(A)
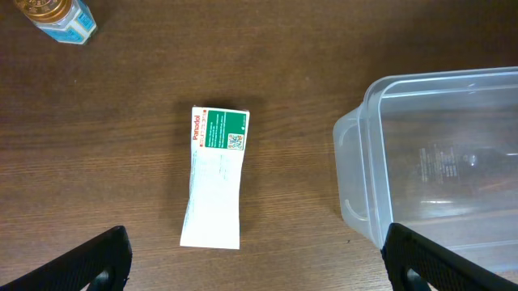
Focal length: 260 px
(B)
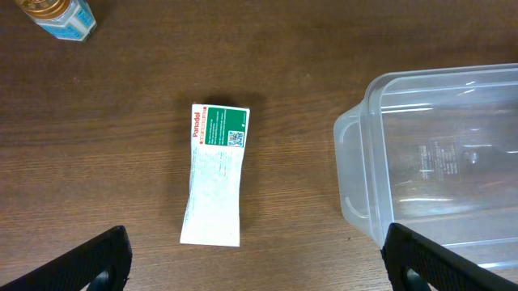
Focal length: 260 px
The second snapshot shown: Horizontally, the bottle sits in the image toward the left.
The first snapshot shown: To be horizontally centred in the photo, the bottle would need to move right.
